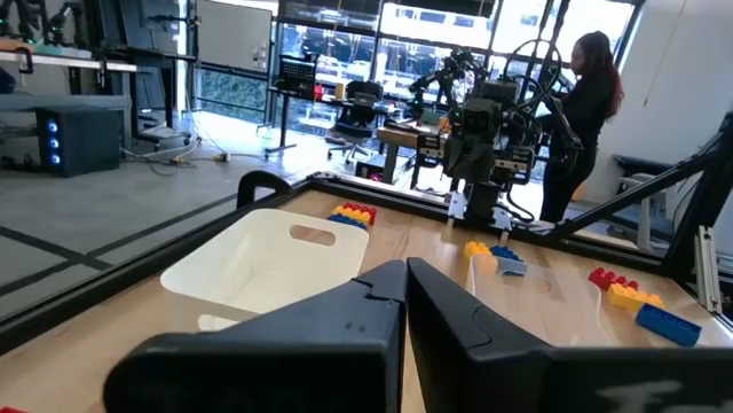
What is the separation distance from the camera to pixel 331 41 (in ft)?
14.329

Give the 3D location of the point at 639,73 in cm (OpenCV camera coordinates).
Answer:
(292.1, -147.5, 398.1)

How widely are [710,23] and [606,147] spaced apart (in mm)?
1461

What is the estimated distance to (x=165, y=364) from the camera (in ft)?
0.116

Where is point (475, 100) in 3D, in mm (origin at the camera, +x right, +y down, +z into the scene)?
(168, -174, 588)

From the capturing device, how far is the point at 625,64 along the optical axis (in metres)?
3.988

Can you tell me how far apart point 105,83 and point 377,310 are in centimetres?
403.8

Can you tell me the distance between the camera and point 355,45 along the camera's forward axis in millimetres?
4325

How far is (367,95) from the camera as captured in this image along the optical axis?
13.023 feet

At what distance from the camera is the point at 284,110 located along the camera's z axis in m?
4.412

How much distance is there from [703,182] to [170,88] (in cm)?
457.0

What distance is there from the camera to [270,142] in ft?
15.010

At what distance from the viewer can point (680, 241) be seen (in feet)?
2.213

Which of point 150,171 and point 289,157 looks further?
point 289,157

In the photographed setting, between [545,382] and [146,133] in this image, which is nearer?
[545,382]

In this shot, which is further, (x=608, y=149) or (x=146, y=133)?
(x=608, y=149)

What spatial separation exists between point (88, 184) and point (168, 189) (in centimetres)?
54.2

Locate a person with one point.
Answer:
(586, 103)
